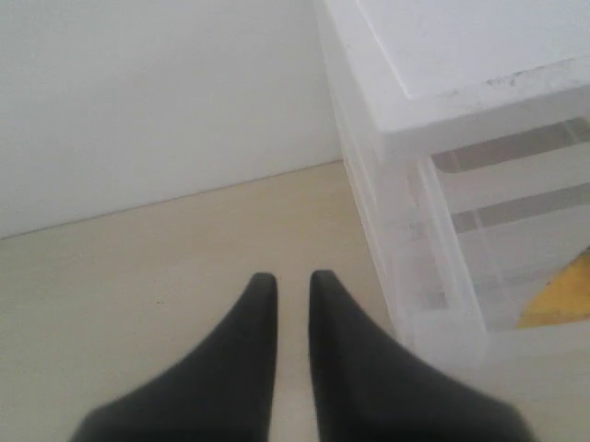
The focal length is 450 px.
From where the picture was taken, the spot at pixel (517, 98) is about 200 millimeters away.
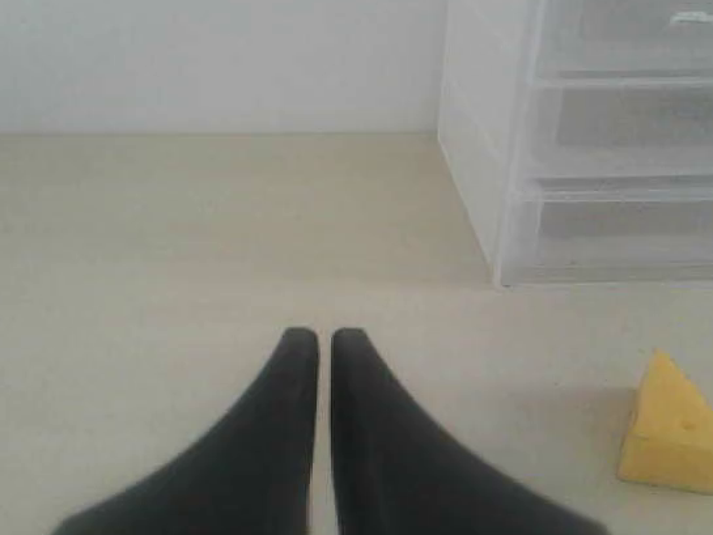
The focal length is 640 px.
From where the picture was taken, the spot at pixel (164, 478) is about 67 millimeters away.
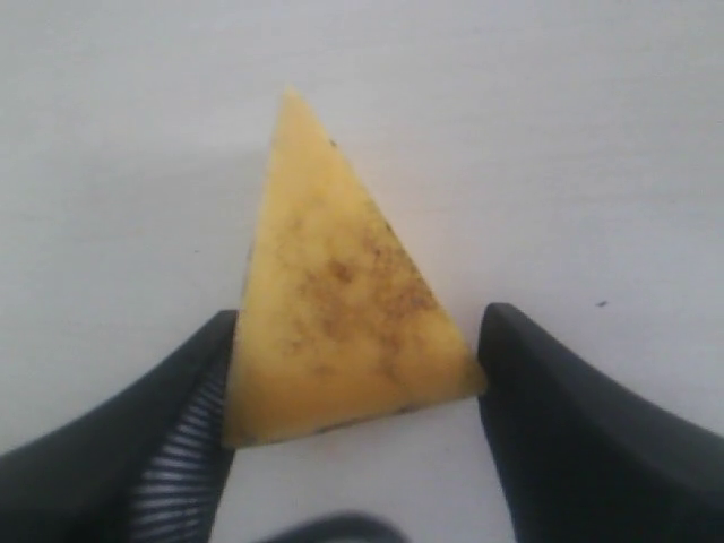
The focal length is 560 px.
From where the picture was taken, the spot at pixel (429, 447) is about 70 millimeters away.
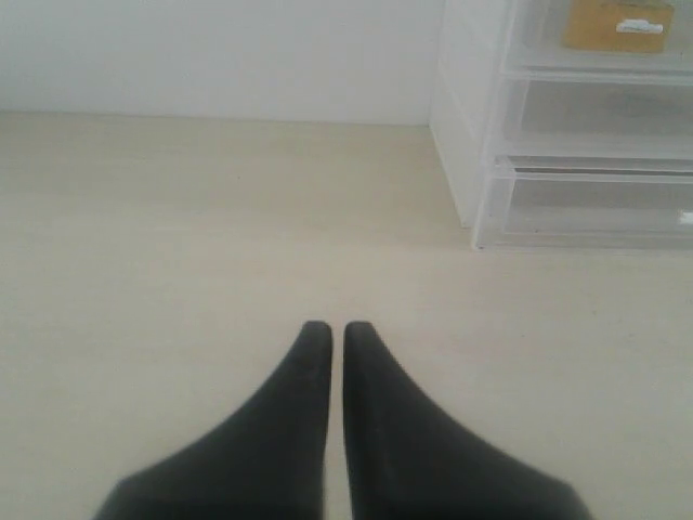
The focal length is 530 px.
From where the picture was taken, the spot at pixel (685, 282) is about 427 millimeters away.
